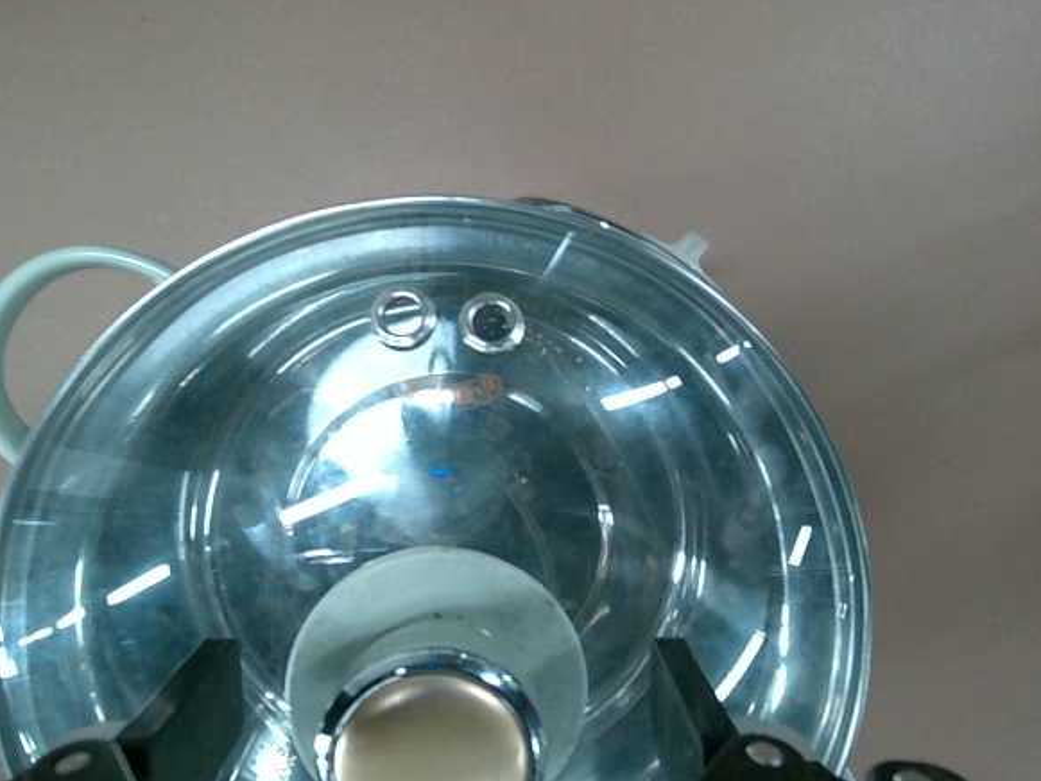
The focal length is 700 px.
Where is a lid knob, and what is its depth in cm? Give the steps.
Location: (427, 747)
Opposite edges: (335, 741), (527, 741)
Size in pixels = 527 - 335 = 192 px
Physical size: about 3.5 cm
Depth = focal length * physical size / size in pixels = 700 * 3.5 / 192 = 12.8 cm
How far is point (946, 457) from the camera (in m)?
0.335
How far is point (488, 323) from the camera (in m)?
0.175
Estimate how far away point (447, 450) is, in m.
0.176
